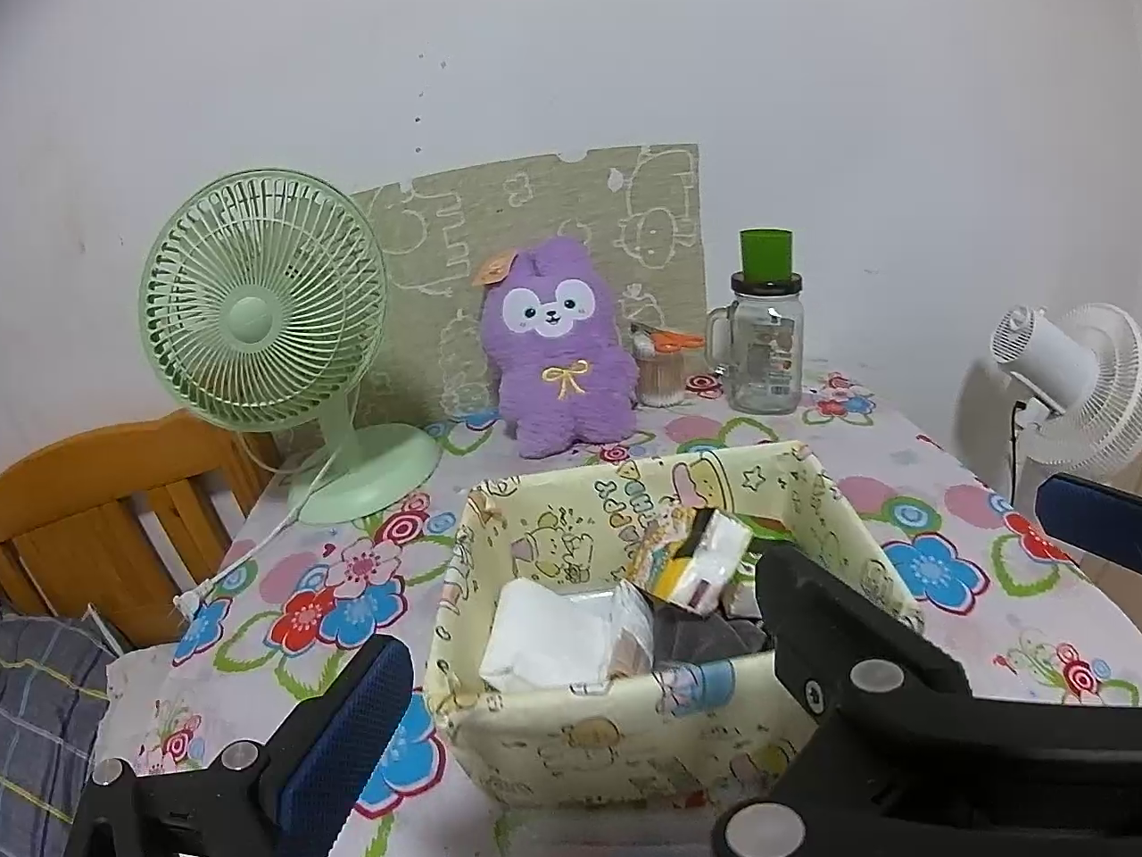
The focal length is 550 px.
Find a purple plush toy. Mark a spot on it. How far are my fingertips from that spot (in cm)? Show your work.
Where the fingertips would meet: at (635, 626), depth ≈ 13.1 cm
Purple plush toy: at (548, 320), depth ≈ 49.6 cm
Ahead = object depth - fingertip depth = 49.6 - 13.1 = 36.5 cm
Right of the fingertips ≈ -8.2 cm
Down from the fingertips ≈ -18.8 cm
Total distance = sqrt(ahead^2 + right^2 + down^2) = sqrt(36.5^2 + (-8.2)^2 + (-18.8)^2) = 41.9 cm
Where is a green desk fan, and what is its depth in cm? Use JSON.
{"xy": [265, 279], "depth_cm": 30.6}
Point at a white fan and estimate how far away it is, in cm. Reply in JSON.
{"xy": [1093, 372], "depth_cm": 55.0}
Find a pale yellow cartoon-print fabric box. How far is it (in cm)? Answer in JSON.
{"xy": [682, 727], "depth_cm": 18.9}
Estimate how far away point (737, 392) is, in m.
0.550
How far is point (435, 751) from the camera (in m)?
0.258
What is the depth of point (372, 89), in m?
0.412
